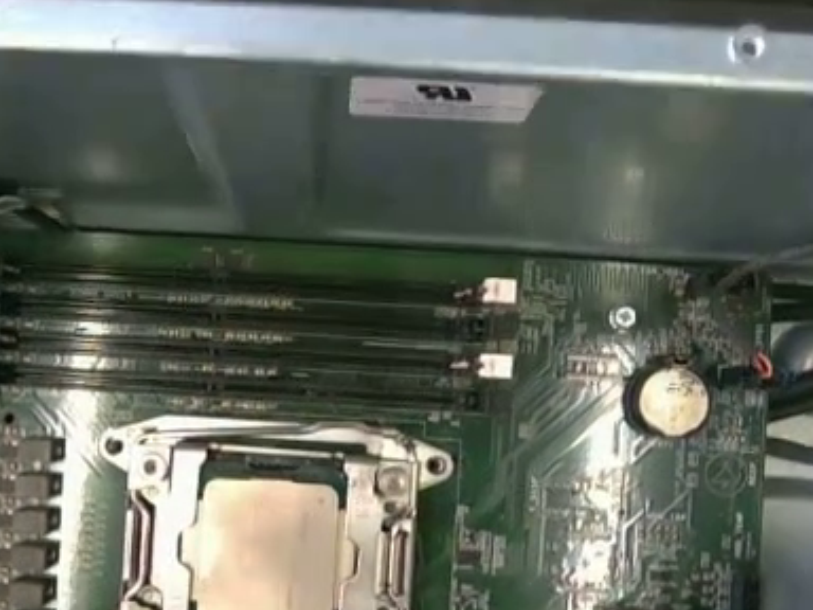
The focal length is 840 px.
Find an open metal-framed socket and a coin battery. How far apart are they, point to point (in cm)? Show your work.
Open metal-framed socket: pixel (145, 570), depth ≈ 24.3 cm
Coin battery: pixel (665, 397), depth ≈ 24.1 cm
Gap across the image ≈ 15.9 cm
Depth gap = 24.3 − 24.1 = 0.2 cm
Total distance = √(gap across the image² + depth gap²) = √(15.9² + 0.2²) = 15.9 cm
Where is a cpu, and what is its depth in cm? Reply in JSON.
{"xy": [265, 558], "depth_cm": 24.0}
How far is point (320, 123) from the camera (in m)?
0.15
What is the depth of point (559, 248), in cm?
24.2
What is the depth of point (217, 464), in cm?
24.5
